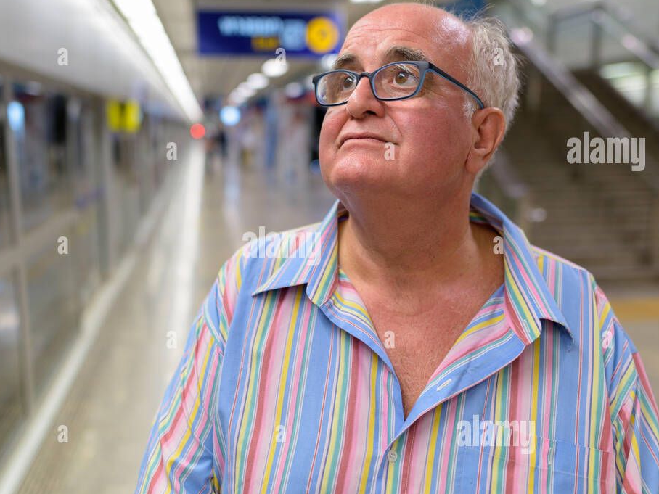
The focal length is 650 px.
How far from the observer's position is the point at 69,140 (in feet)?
22.1

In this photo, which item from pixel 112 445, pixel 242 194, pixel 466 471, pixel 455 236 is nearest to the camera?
pixel 466 471

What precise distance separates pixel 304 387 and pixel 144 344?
4.57 metres

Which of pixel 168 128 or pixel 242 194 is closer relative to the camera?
pixel 242 194

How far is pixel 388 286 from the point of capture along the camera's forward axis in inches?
47.9

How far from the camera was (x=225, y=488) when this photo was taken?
1110mm

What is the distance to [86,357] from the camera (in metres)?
5.04

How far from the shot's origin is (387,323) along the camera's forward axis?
1189mm

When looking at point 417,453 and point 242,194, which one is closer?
point 417,453

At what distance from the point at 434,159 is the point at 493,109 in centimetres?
20

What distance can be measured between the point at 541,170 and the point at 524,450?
8275 mm

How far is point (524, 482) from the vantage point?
1.06 metres

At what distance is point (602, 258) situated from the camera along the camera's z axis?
7.31 meters

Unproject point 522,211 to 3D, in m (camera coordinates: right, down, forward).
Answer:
(1.81, -0.33, 6.31)

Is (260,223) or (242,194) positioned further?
(242,194)

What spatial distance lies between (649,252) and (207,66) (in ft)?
30.5

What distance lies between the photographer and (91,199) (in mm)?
6853

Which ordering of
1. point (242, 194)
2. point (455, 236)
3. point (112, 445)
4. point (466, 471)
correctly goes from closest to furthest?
point (466, 471) < point (455, 236) < point (112, 445) < point (242, 194)

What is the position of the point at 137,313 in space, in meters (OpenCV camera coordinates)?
(-1.89, 0.65, 6.28)

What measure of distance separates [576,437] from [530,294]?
9.7 inches

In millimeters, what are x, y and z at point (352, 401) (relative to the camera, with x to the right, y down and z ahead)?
(37, 256, 1075)

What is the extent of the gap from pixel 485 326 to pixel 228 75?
16.8 meters

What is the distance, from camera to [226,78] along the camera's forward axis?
18282 millimetres
